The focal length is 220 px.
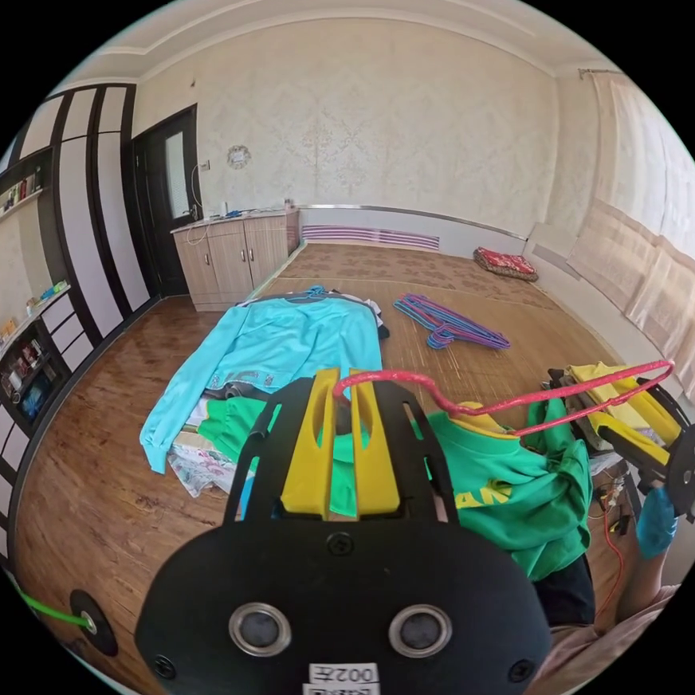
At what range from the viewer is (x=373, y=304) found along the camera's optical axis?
985 millimetres

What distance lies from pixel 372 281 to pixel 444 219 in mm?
1424

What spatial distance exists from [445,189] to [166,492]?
128.15 inches

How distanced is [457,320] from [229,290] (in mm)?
2181

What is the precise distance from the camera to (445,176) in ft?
5.844

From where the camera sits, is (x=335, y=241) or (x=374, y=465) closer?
(x=374, y=465)

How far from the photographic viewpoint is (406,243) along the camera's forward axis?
2.212 metres

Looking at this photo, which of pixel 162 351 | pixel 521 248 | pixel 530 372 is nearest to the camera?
pixel 530 372

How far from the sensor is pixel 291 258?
5.866 feet

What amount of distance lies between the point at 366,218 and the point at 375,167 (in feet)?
1.782

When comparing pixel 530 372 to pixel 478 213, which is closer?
pixel 530 372

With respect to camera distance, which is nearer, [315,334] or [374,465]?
[374,465]

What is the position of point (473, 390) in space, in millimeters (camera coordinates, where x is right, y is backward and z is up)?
(406, -650, -131)

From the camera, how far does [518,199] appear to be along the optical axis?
1.751 meters

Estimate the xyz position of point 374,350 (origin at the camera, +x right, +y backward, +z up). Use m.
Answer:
(0.089, -0.720, -0.008)

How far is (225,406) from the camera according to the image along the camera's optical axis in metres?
0.513

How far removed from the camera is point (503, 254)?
2.028 m

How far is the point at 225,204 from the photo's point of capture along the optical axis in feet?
6.685

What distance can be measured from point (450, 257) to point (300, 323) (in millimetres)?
2026

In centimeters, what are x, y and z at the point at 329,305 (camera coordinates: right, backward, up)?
(-6.9, -86.2, 16.2)

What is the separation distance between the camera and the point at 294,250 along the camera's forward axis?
2107 mm

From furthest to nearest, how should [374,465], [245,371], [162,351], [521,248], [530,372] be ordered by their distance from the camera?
[521,248], [162,351], [530,372], [245,371], [374,465]

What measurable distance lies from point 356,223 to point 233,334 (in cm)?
194.1
